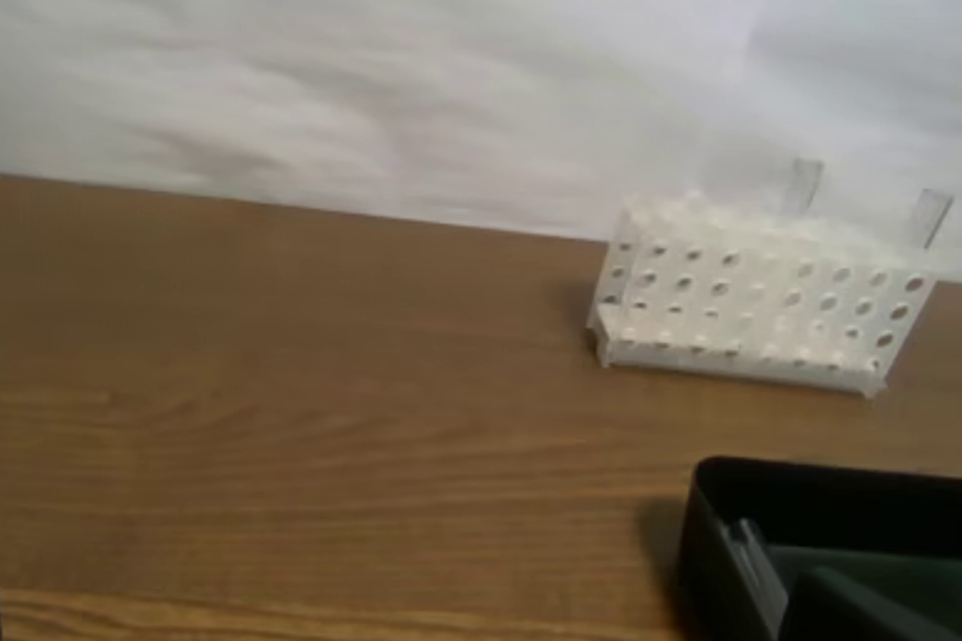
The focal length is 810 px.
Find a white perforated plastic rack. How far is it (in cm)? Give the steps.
Pixel: (744, 294)
Endpoints: (610, 253), (931, 290)
Size in pixels = √((931 − 610)² + (290 − 253)²) = 323 px
Real size ≈ 18.4 cm
Depth = focal length × real size ÷ size in pixels = 810 × 18.4 ÷ 323 = 46.1 cm
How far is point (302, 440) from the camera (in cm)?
39.0
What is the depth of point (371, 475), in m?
0.375
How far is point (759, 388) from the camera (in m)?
0.488
